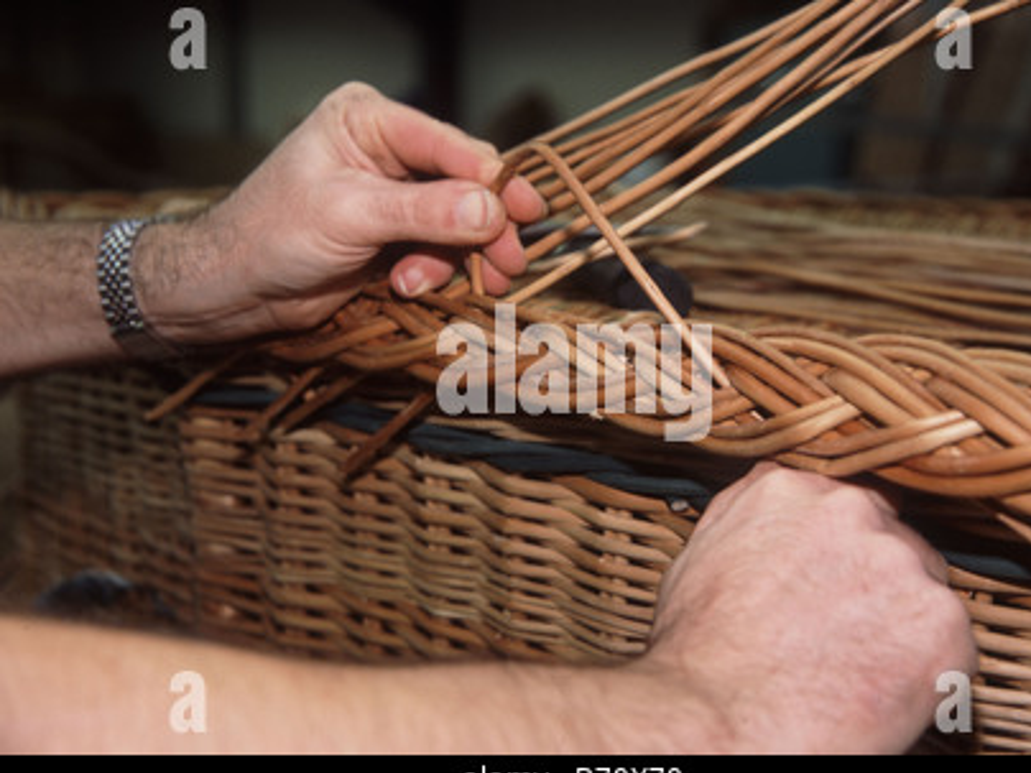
At what distance from the camera does the wristwatch appear (centimetres)? Leave out the unit.

67.1

